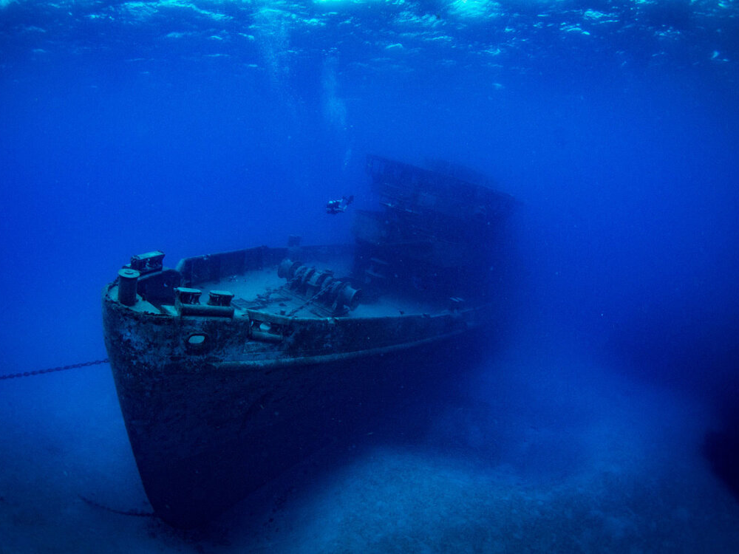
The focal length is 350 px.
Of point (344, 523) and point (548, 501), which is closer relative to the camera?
point (344, 523)

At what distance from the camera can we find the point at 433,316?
24.9ft

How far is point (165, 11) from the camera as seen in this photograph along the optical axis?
643 inches

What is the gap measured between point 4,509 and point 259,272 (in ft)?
19.7

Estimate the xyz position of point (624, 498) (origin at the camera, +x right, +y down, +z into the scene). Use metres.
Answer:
(4.88, 4.32, 7.19)

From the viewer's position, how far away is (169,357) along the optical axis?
3622mm

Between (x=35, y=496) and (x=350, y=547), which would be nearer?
(x=350, y=547)

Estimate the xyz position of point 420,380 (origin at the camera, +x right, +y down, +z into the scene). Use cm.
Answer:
(113, 243, 827)

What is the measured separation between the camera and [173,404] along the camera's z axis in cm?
393

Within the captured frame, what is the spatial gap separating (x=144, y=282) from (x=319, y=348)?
2.57 m

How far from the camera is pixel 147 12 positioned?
16.3 m

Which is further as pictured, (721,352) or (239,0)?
(721,352)

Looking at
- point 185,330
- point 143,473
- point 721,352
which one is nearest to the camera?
point 185,330

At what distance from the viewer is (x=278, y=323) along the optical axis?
4.47m

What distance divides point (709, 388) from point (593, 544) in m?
13.5

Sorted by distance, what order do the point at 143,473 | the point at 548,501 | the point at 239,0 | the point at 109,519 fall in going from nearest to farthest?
1. the point at 143,473
2. the point at 109,519
3. the point at 548,501
4. the point at 239,0

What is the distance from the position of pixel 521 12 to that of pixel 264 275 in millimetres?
14475

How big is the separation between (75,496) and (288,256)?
22.4 feet

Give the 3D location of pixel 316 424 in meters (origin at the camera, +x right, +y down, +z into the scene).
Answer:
(-0.94, 2.55, 5.99)

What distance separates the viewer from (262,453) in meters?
5.35

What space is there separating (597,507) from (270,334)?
22.3ft

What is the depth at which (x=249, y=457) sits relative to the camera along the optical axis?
5.17 m

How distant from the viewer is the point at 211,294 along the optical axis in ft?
12.4
